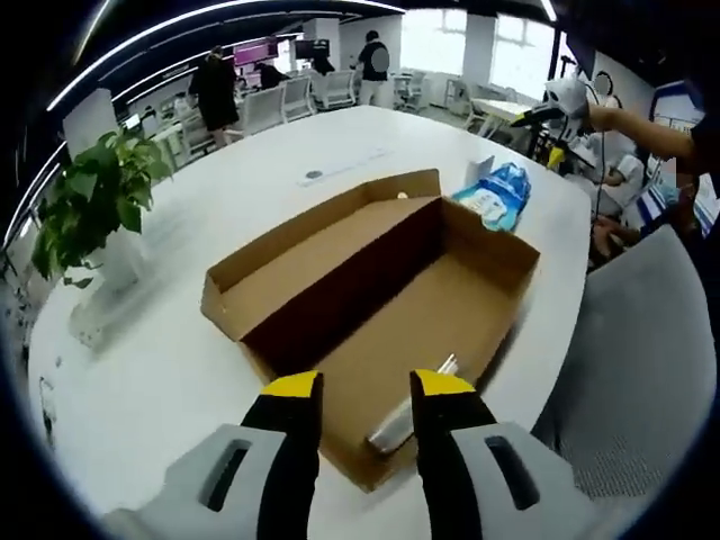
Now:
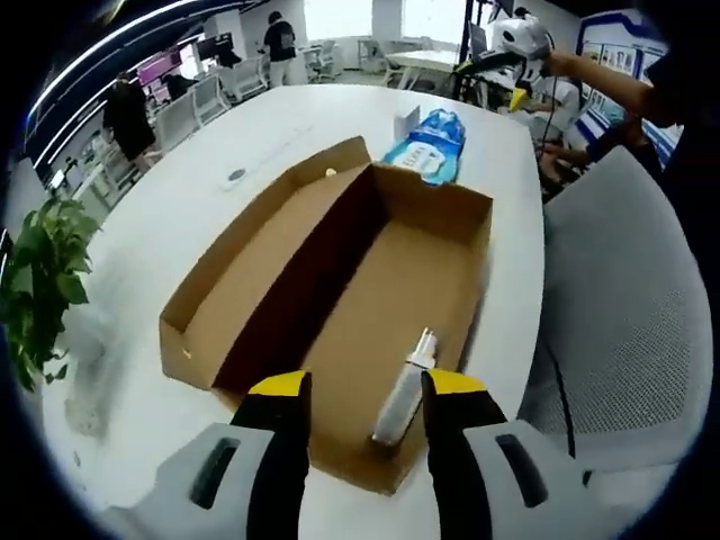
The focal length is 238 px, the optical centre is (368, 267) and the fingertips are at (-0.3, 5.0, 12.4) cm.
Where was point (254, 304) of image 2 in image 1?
[300, 288]
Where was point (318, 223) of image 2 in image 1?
[381, 236]
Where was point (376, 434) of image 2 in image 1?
[374, 438]
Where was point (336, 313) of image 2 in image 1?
[374, 320]
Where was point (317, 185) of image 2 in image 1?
[388, 203]
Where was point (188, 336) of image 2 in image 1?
[227, 297]
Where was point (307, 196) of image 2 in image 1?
[376, 210]
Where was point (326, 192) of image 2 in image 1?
[394, 212]
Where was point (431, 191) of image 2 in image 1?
[488, 235]
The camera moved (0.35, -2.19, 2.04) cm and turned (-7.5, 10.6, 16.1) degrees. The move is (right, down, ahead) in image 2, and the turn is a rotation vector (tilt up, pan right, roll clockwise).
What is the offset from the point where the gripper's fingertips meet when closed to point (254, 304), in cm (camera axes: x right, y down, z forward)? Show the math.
Same point in image 1: (300, 288)
Lens distortion: too large to triangulate
Depth ≈ 17.3 cm
Right of the camera ≈ -9.1 cm
Down from the camera ≈ 3.0 cm
Offset = (right, down, depth) - fingertips = (-9.1, 3.0, 17.3) - (-0.3, 5.0, 12.4) = (-8.8, -2.0, 4.9) cm
Is that point where the fingertips would close? no
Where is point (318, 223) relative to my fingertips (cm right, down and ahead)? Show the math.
Same point in image 1: (381, 236)
Lens distortion: too large to triangulate
Depth ≈ 21.5 cm
Right of the camera ≈ -4.6 cm
Down from the camera ≈ -4.1 cm
Offset = (right, down, depth) - fingertips = (-4.6, -4.1, 21.5) - (-0.3, 5.0, 12.4) = (-4.3, -9.1, 9.1) cm
Is that point where the fingertips would close? no
